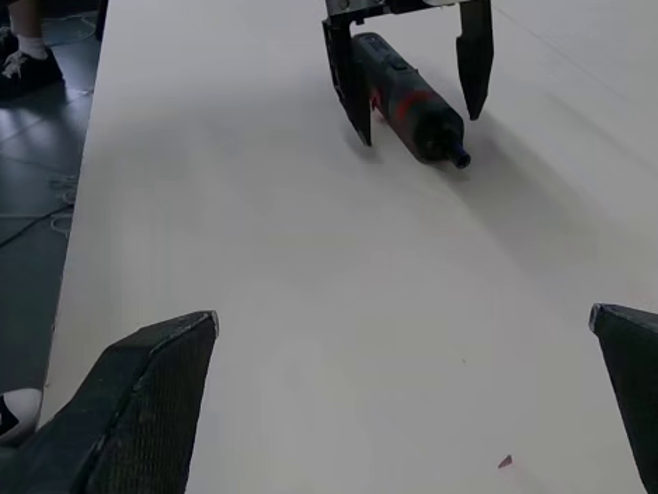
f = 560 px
| the screwdriver at [410, 103] depth | 13.4 inches. |
| depth reading for the spot at [375, 129] | 14.6 inches. |
| sensor-to-spot at [216, 129] distance | 14.8 inches. |
| the spot at [546, 491] → the screwdriver at [410, 103] length | 9.3 inches. |
| which nearer the spot at [546, 491] vs the spot at [389, 194] | The spot at [546, 491]. |
| the spot at [149, 258] camera distance | 11.0 inches. |
| the spot at [216, 129] to the spot at [149, 258] dist | 5.0 inches. |
| depth of the spot at [467, 272] | 10.5 inches. |
